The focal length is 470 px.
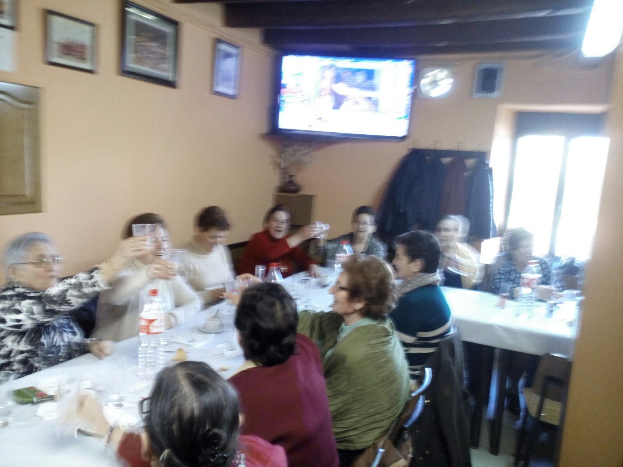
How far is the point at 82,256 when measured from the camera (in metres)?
2.94

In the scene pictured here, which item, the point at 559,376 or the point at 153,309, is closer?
the point at 153,309

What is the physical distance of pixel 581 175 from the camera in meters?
4.82

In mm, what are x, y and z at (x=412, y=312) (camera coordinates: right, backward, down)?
(461, -2160, 360)

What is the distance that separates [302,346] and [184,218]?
256 centimetres

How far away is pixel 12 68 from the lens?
94.6 inches

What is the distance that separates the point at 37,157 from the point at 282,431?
7.13 feet

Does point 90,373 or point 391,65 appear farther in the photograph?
point 391,65

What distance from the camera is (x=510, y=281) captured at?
3.38 metres

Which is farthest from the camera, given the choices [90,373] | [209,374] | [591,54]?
[591,54]

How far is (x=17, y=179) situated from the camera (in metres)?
2.52

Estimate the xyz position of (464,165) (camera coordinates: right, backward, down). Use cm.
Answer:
(146, -454, -65)

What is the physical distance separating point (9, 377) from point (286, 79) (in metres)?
3.73

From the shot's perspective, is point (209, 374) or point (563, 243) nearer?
point (209, 374)

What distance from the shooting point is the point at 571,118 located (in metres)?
4.73

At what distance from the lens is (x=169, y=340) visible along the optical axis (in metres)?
2.04

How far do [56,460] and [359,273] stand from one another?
1.16 meters

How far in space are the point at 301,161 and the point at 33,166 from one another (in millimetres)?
2966

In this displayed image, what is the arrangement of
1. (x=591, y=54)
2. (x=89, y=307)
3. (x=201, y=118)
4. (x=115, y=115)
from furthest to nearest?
1. (x=201, y=118)
2. (x=115, y=115)
3. (x=89, y=307)
4. (x=591, y=54)

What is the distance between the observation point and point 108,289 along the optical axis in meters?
2.12

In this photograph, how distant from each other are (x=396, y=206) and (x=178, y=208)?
2.11 meters

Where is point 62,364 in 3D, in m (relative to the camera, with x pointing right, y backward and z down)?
(-0.90, -1.72, 0.48)

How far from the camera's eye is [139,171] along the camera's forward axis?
3309 millimetres
